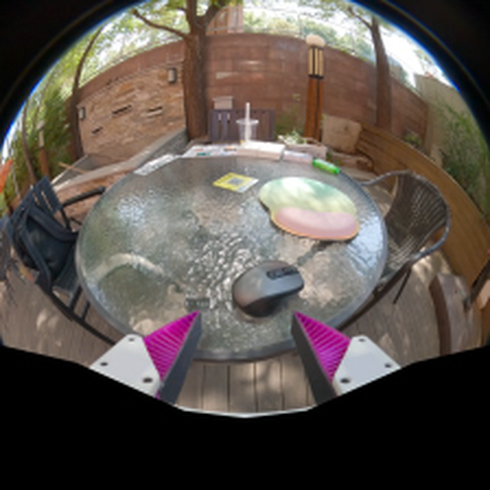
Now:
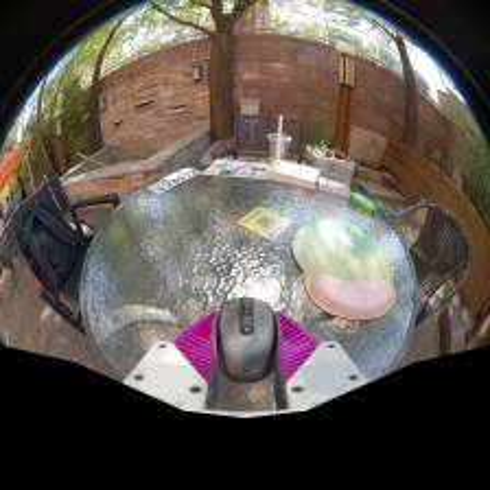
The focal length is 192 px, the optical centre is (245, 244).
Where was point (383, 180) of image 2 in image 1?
[359, 164]
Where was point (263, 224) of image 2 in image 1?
[234, 183]
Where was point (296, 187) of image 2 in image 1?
[263, 159]
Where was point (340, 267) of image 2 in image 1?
[302, 206]
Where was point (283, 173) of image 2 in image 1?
[251, 149]
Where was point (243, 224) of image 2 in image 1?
[217, 184]
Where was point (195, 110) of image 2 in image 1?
[171, 111]
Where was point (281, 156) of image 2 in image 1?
[249, 137]
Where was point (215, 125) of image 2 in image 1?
[190, 125]
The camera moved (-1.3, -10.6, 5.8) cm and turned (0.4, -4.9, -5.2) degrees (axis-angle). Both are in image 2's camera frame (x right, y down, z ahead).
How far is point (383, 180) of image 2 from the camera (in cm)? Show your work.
Same point in image 1: (359, 164)
Lens distortion: too large to triangulate
Depth ≈ 247.0 cm
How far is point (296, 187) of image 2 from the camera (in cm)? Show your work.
Same point in image 1: (263, 159)
Lens distortion: too large to triangulate
Depth ≈ 54.0 cm
